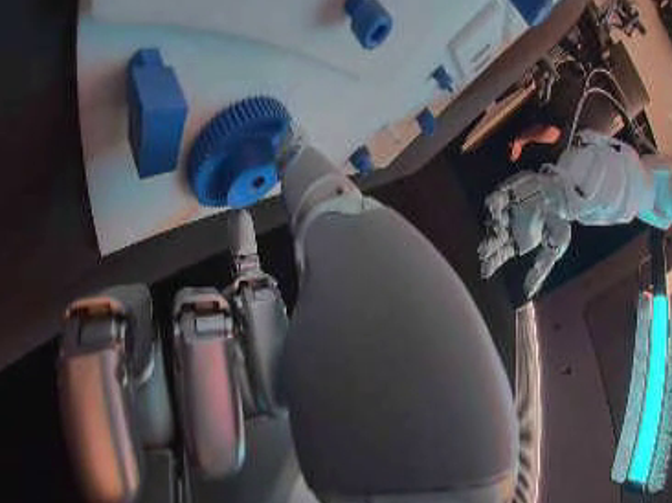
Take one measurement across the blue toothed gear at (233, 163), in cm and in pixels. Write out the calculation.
True size ≈ 4.8 cm
Opposite edges: (223, 205), (250, 98)
Apparent size = sqrt((250 - 223)^2 + (205 - 98)^2) = 110 px
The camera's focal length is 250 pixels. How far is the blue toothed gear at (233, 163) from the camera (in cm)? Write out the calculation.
Distance = focal length * true size / apparent size = 250 * 4.8 / 110 = 10.9 cm
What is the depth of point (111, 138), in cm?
7.1
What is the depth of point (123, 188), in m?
0.092
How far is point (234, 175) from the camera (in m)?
0.114
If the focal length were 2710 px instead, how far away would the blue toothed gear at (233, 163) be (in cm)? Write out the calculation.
Distance = focal length * true size / apparent size = 2710 * 4.8 / 110 = 118.3 cm
